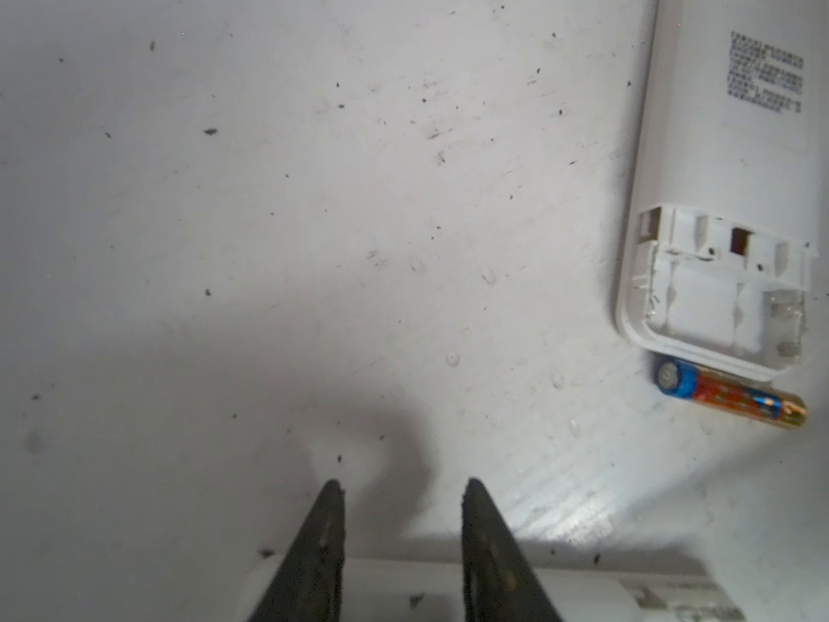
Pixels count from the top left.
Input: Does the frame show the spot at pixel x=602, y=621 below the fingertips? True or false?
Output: True.
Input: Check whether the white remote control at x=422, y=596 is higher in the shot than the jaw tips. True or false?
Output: False.
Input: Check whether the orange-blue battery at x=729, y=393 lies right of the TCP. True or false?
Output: True.
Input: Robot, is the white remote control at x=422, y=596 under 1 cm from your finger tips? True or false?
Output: False.
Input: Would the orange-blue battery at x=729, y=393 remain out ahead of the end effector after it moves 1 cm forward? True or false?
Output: True.
